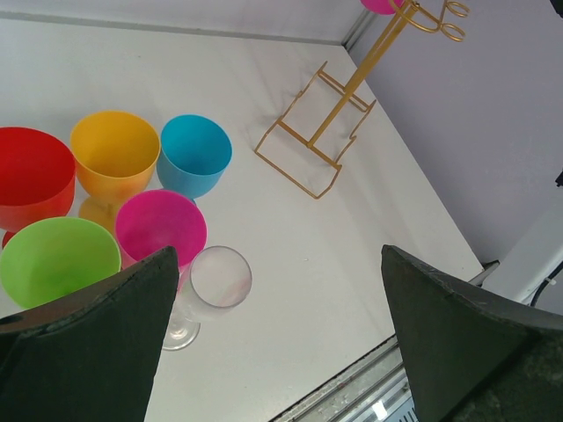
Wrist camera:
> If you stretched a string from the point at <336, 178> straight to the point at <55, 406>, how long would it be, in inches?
25.9in.
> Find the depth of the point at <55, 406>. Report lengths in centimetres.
7.2cm.
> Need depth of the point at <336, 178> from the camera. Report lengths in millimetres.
703mm.
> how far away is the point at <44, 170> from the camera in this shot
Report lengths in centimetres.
33.5cm.
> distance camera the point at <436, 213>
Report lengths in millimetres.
814mm.
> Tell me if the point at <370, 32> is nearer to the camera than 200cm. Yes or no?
Yes.
